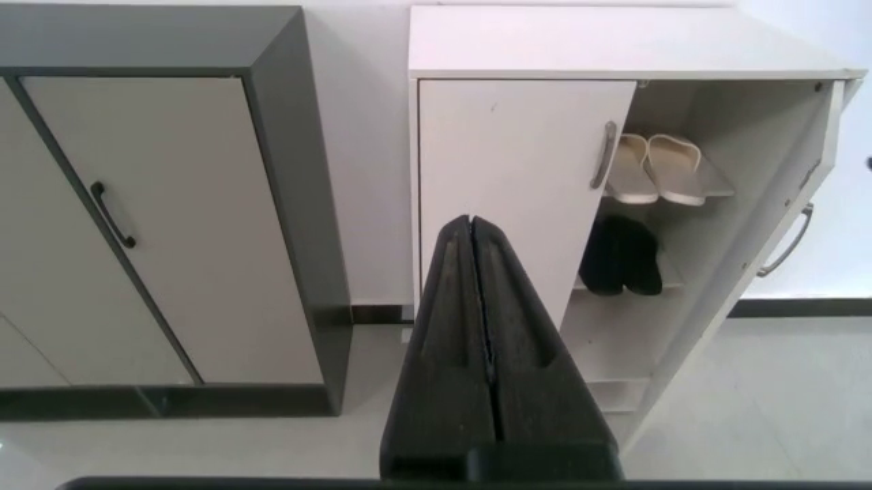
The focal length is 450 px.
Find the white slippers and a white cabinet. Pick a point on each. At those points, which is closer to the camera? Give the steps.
White slippers: pixel (666, 161), depth ≈ 64.4 cm
White cabinet: pixel (615, 40), depth ≈ 51.3 cm
Compare the depths: 51.3 < 64.4
Answer: white cabinet
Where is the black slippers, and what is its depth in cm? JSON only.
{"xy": [620, 259], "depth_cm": 76.7}
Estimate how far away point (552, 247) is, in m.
0.600
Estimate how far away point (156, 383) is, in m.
0.802
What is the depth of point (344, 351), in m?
0.943
